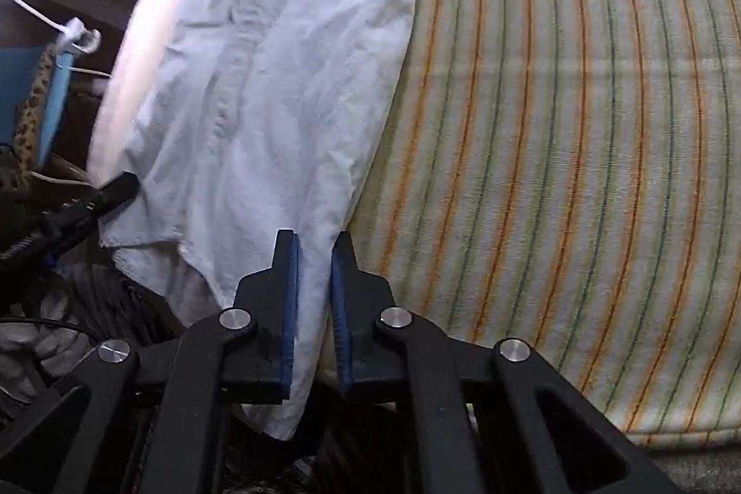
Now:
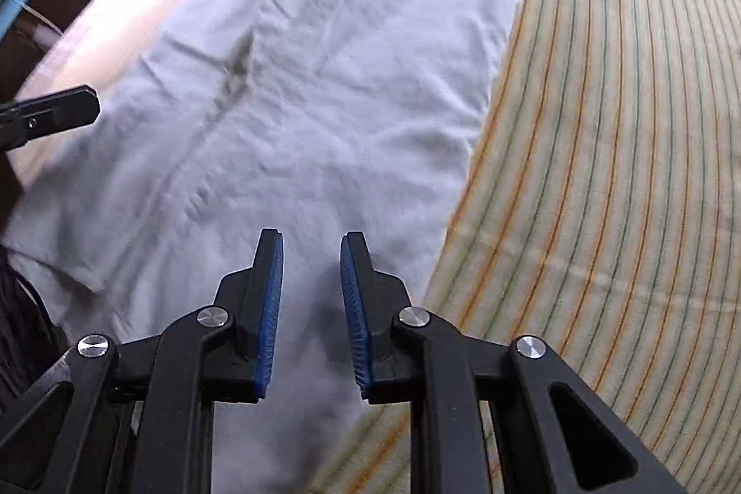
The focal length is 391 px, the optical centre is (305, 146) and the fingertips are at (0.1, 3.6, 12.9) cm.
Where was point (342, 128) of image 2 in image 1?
[306, 11]
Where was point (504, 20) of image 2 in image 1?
out of view
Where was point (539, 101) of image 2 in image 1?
out of view
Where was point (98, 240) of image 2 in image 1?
[167, 196]
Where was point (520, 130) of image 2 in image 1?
out of view
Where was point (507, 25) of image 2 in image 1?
out of view
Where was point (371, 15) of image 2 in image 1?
out of view
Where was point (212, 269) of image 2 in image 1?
[241, 169]
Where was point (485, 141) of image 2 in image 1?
out of view
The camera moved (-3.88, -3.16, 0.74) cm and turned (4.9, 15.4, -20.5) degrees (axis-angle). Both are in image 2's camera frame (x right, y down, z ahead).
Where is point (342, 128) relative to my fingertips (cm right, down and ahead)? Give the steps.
In image 1: (306, 11)
Lens distortion: small
With the camera's turn undone = (306, 11) rotated by (-4.9, -15.4, 20.5) degrees = (244, 35)
Shift in x = 244 − 342 = -98 px
Pixels from centre = 244 − 305 = -61 px
Depth = (focal length × move right − pixels from centre × move ahead) / shift = (391 × (-3.88) − (-61) × 0.74) / (-98) = (-1517.08 − (-45.14)) / (-98) = -1471.94 / (-98) = 15.0 cm
Right of the camera = (x − centre x) × depth / focal length = (342 − 305) × 15.0 / 391 = 1.4 cm
Down from the camera = (y − centre y) × depth / focal length = (128 − 146) × 15.0 / 391 = -0.7 cm
From the fingertips = (right, down, depth) − fingertips = (1.4, -0.7, 15.0) − (0.1, 3.6, 12.9) = (1.3, -4.3, 2.1) cm
Between the fingers? no
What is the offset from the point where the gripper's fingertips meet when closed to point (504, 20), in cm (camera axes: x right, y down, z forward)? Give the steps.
In image 1: out of view, so can't triangulate
Estimated depth ≈ 15.2 cm
Right of the camera ≈ 9.0 cm
Down from the camera ≈ -5.7 cm
From the fingertips = (right, down, depth) − fingertips = (9.0, -5.7, 15.2) − (0.1, 3.6, 12.9) = (8.9, -9.3, 2.3) cm
Between the fingers? no
